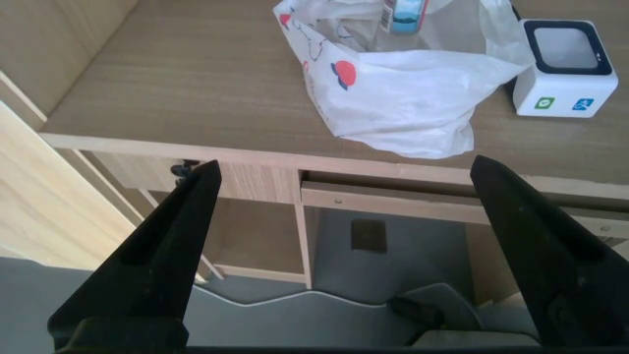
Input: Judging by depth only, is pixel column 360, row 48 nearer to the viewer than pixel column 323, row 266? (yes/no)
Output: Yes
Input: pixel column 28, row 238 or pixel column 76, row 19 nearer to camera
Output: Pixel column 76, row 19
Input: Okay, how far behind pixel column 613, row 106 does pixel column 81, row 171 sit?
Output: 6.9 cm
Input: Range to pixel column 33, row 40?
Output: 39.3 cm
